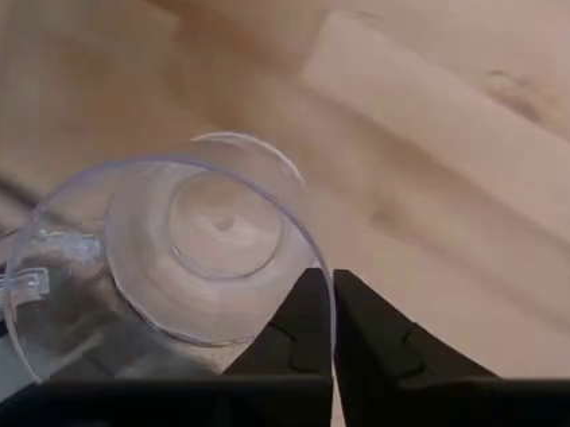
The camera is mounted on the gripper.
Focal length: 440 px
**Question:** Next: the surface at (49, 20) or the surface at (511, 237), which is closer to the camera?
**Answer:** the surface at (511, 237)

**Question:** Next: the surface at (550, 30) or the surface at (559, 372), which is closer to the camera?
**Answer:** the surface at (550, 30)

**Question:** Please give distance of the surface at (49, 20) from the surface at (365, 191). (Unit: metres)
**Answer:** 0.230 metres

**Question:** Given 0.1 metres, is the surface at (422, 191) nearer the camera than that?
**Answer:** no

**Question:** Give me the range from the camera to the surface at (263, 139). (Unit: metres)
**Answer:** 0.265 metres

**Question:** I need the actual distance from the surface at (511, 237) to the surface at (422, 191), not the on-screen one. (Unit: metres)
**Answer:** 0.056 metres

